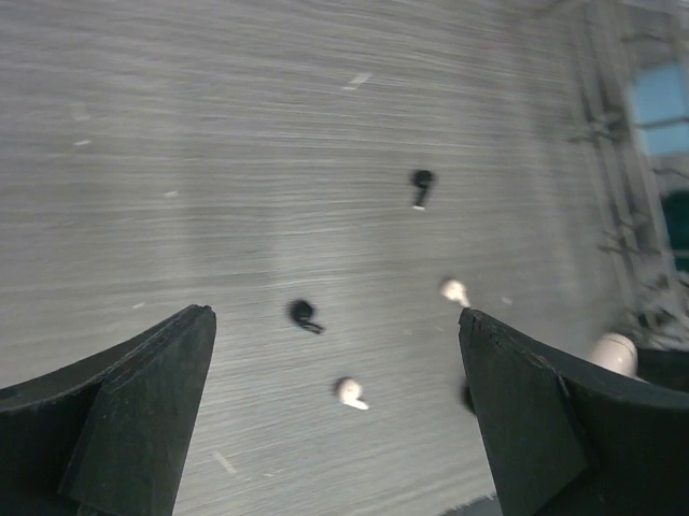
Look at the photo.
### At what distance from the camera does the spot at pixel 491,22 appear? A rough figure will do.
37 centimeters

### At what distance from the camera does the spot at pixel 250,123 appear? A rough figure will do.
29 centimeters

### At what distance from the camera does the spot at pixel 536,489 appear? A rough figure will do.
9 centimeters

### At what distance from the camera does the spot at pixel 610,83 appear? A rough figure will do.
44 centimeters

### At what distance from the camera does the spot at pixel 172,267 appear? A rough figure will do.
27 centimeters

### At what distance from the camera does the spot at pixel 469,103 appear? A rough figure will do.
37 centimeters

